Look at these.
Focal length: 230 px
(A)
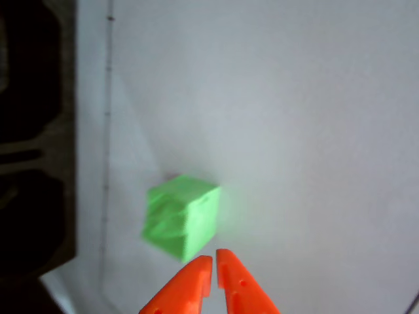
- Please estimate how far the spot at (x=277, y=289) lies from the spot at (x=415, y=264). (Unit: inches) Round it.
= 3
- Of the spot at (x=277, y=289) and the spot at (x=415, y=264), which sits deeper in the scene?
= spot at (x=277, y=289)
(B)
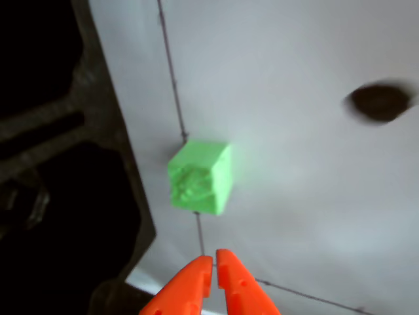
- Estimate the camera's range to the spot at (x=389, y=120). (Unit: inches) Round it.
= 4
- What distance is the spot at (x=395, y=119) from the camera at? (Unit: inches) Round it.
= 4
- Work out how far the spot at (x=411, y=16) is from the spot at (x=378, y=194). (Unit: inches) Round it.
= 3
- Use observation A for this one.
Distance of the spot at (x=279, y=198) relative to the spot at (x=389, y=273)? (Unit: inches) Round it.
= 2
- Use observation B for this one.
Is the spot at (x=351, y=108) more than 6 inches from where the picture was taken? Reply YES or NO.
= NO
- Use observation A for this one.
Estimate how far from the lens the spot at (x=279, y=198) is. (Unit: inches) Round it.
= 5
